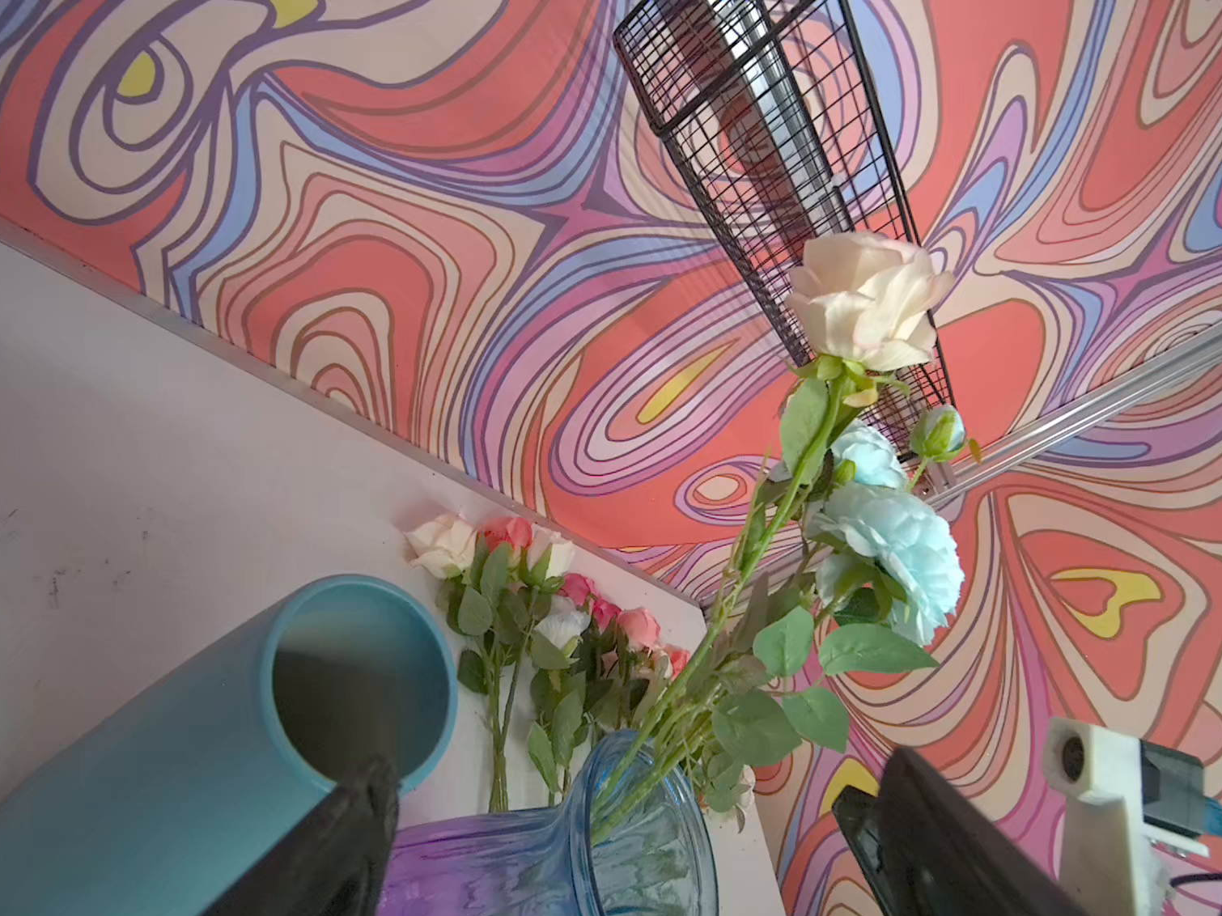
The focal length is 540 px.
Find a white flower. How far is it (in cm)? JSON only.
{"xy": [868, 285], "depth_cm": 23.1}
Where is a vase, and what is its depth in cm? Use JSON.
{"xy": [502, 892], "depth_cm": 25.0}
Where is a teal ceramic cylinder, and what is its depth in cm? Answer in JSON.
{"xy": [162, 803], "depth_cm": 16.5}
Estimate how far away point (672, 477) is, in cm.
75.5
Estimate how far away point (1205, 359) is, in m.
0.732
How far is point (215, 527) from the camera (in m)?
0.377
